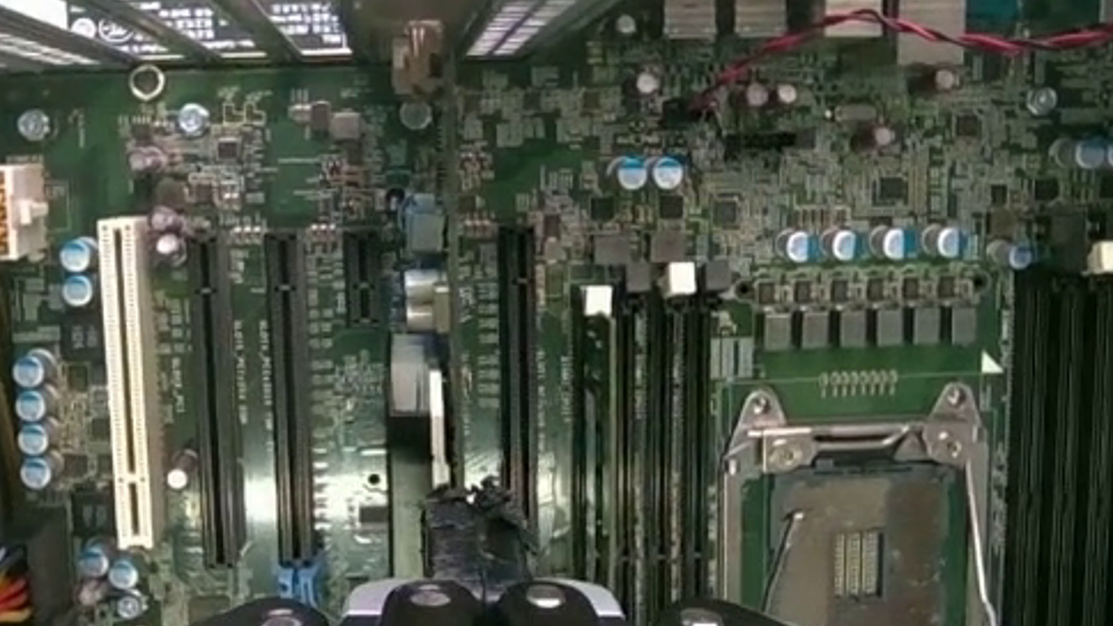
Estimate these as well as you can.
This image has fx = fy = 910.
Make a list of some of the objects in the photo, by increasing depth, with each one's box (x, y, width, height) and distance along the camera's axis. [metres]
white expansion slot: [97, 216, 69, 332], 0.229 m
black memory slot: [570, 295, 42, 287], 0.236 m
black memory slot: [497, 228, 41, 294], 0.237 m
black memory slot: [264, 235, 51, 327], 0.239 m
black memory slot: [343, 230, 39, 97], 0.240 m
black memory slot: [189, 239, 55, 327], 0.242 m
black memory slot: [667, 301, 50, 295], 0.243 m
blue plastic clip: [276, 555, 48, 55], 0.243 m
black memory slot: [642, 297, 36, 322], 0.249 m

